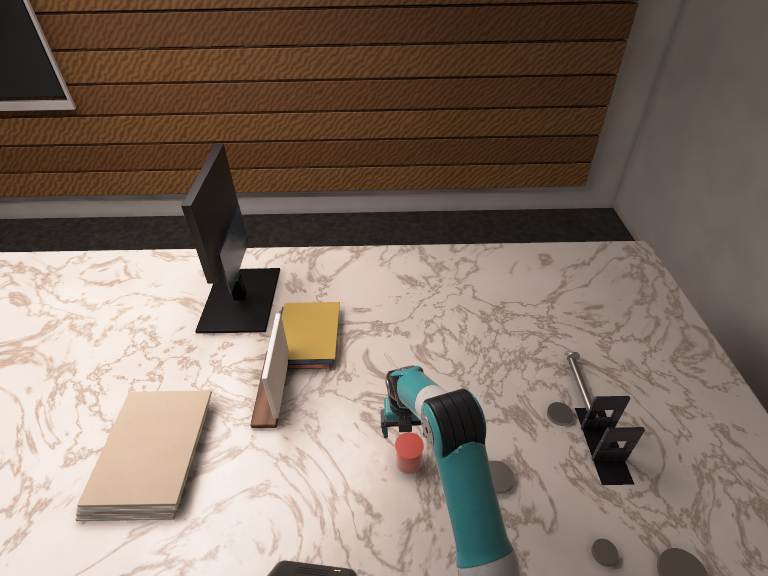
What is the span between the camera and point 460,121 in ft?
11.256

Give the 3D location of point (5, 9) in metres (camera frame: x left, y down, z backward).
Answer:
(2.231, -1.641, -2.885)

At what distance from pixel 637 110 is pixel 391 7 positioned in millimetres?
1879

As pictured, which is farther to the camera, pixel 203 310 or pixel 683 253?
pixel 683 253

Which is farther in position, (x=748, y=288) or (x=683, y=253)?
(x=683, y=253)

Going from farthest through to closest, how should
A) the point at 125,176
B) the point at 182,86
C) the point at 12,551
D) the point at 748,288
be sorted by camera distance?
the point at 125,176 → the point at 182,86 → the point at 748,288 → the point at 12,551

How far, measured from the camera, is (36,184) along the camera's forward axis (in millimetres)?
3726

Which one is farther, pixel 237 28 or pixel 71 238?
pixel 71 238

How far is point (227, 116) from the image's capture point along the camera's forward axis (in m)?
3.390

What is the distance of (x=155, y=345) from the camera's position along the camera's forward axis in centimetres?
175.6

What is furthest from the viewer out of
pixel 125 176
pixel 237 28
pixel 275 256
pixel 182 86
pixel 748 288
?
pixel 125 176

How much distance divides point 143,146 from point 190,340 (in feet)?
7.784

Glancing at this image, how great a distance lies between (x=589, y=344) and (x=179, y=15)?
297.5 centimetres

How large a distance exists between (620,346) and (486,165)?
2.241 meters

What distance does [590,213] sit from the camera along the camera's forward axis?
12.979ft

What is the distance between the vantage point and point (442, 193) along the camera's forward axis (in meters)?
3.908

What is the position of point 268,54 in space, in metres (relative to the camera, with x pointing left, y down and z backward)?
(0.737, -1.490, -3.124)

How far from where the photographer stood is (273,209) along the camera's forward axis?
3.992 meters

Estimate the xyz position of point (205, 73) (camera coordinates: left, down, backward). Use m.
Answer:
(1.166, -1.401, -3.198)

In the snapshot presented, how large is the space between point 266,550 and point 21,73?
343.2 centimetres

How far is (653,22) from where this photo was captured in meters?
3.098

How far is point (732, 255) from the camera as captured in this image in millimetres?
2648

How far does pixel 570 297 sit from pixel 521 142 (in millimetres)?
1977
